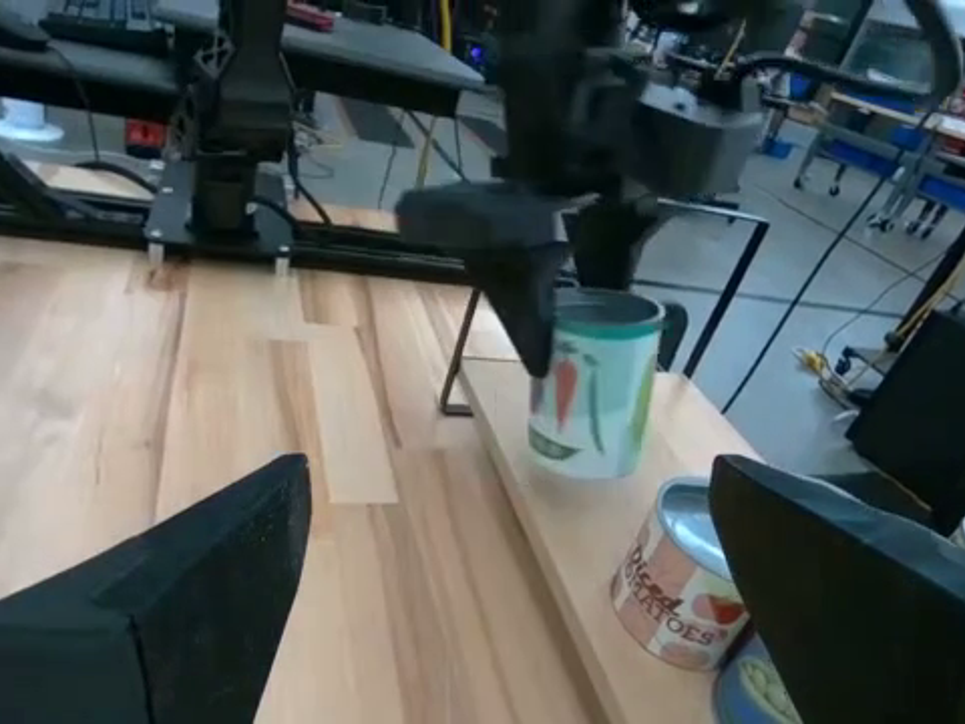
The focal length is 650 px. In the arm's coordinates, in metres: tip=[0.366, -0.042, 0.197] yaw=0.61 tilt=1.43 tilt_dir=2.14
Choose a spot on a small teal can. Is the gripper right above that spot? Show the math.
Small teal can: pixel (592, 399)
Going straight down, the gripper lands: below the image
Gap right in the image ≈ 0.079 m
Gap up in the image ≈ 0.189 m
Image right, in the arm's axes = (cos(yaw), sin(yaw)) = (cos(0.61), sin(0.61)) = (0.820, 0.573)
Image up, in the arm's axes = (-sin(yaw), cos(yaw)) = (-0.573, 0.820)
Move = gap right × image right + gap up × image up = 0.079 × (0.820, 0.573) + 0.189 × (-0.573, 0.820) = (-0.044, 0.200) m
Goal = tip + move = (0.366, -0.042) + (-0.044, 0.200) = (0.322, 0.158) m
Distance to move = √((-0.044)² + 0.200²) = 0.205 m
Lined up (within 0.02 m)? 0.205 ≥ 0.02, so no
